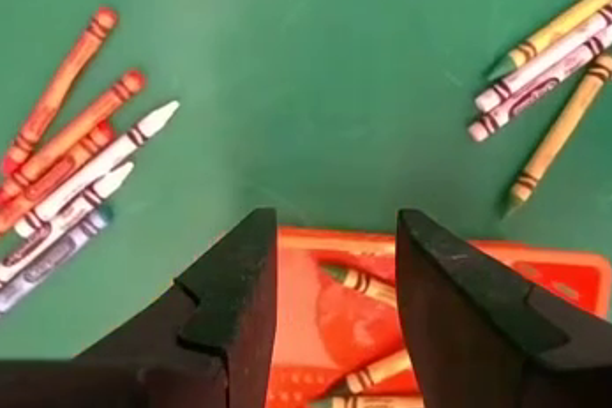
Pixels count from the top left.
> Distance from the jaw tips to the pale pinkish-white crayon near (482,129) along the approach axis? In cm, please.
15.6
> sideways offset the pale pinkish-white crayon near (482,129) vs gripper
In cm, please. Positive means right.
7.7
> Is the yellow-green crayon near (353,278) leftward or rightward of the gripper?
right
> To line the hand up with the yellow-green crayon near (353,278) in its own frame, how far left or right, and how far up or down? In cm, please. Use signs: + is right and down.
[1.7, 9.6]
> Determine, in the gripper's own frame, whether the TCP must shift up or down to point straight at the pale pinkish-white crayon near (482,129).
down
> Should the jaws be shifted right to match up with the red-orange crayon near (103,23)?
Nope.
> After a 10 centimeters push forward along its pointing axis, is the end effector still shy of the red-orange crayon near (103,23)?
Yep.
